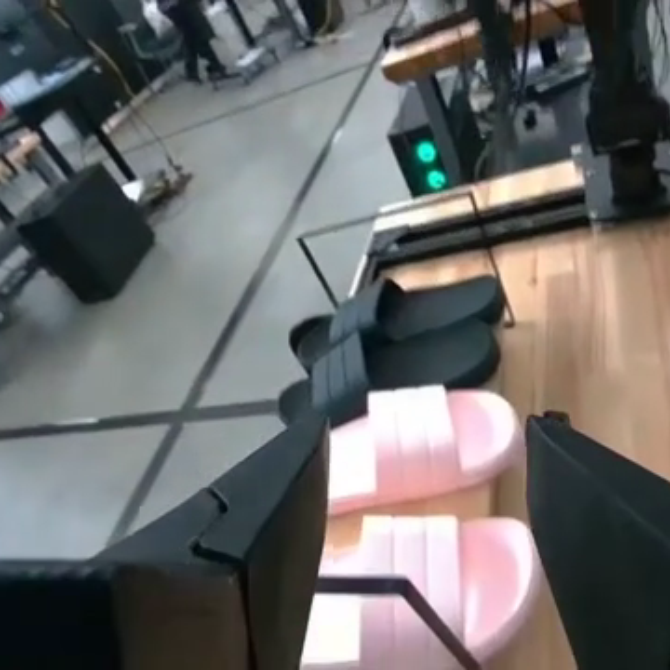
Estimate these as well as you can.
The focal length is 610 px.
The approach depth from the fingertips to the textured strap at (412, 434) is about 0.36 meters.
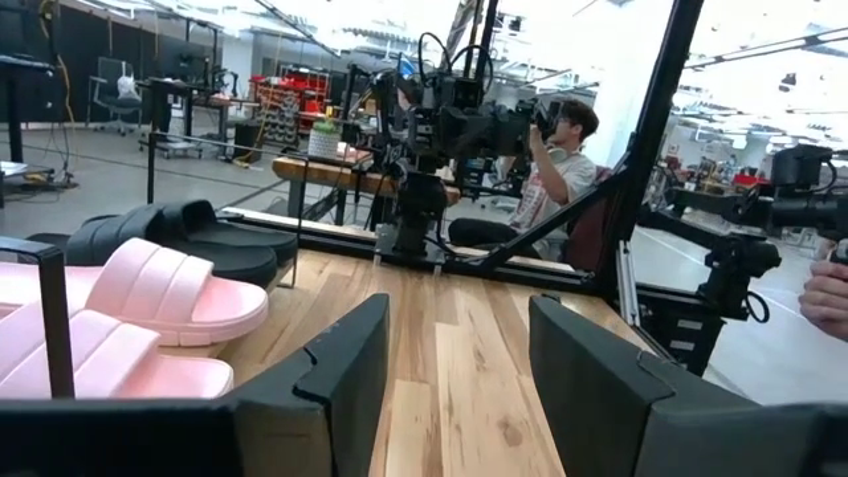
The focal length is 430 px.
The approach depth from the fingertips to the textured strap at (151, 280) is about 0.21 meters.
